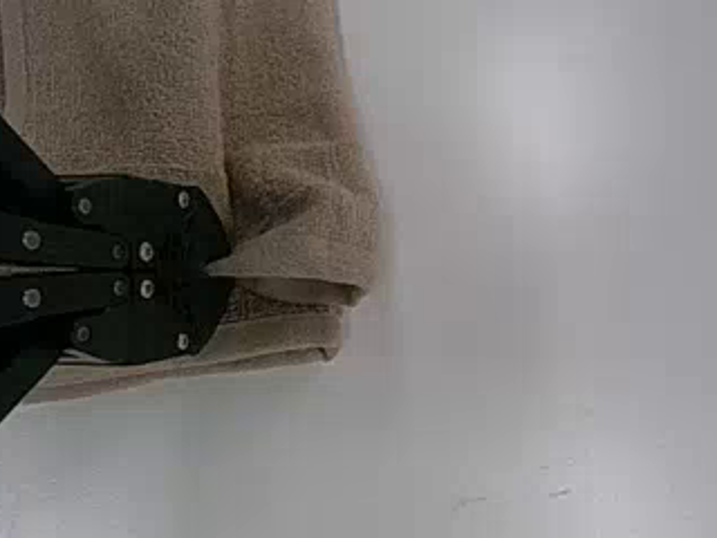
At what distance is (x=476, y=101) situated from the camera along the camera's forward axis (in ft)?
0.917

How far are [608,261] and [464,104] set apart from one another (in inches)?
4.80

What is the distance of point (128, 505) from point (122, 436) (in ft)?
0.080

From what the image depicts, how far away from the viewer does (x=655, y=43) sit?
13.32 inches

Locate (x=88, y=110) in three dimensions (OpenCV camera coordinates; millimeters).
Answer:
(-114, -67, 213)

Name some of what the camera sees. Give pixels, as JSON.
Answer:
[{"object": "towel", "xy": [299, 191]}]

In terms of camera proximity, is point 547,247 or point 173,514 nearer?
point 173,514

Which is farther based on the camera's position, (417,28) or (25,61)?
(417,28)

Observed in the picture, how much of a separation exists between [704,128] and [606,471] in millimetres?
252

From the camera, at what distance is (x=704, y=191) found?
0.302m

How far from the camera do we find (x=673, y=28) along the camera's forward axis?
1.148 ft

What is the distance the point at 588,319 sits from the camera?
0.250m

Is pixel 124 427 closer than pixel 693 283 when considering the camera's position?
Yes

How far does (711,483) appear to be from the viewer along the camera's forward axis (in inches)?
9.31

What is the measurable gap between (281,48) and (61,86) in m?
0.097

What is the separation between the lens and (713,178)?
30.8 cm

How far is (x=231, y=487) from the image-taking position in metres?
0.190

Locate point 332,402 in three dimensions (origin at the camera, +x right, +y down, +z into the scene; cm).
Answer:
(-1.0, 5.7, 20.8)
